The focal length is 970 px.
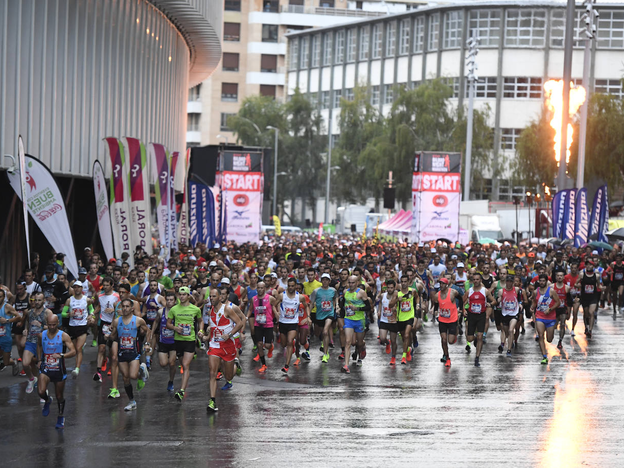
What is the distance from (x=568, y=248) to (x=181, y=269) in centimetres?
1550

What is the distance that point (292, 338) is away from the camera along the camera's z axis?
1661 centimetres

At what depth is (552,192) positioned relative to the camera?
70.0 meters

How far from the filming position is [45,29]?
75.9 ft

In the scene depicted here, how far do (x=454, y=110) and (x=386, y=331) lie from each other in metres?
55.7

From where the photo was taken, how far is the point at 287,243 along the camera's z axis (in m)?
42.7

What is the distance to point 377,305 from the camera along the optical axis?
2036cm

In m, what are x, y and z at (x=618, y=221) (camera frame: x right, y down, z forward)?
(16.32, -0.67, 51.55)

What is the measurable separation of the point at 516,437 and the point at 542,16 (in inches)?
2665

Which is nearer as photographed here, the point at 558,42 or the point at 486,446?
the point at 486,446

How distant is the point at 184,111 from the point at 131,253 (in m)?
17.8

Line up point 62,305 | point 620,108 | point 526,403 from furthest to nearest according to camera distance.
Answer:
1. point 620,108
2. point 62,305
3. point 526,403

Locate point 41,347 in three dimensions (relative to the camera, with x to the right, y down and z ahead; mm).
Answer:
(-3461, 1449, 12489)

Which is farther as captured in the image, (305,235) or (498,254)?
(305,235)

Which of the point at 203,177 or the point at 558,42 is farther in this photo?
the point at 558,42

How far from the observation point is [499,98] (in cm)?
7495

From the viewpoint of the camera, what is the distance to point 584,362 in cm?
1750

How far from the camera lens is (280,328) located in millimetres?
17118

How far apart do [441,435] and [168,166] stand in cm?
1769

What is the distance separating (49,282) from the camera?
1751 cm

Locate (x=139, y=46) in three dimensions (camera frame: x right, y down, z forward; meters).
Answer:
(-5.30, -5.76, 29.90)

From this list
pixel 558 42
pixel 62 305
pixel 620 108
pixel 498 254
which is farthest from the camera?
pixel 558 42

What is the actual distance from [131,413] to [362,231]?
179 feet
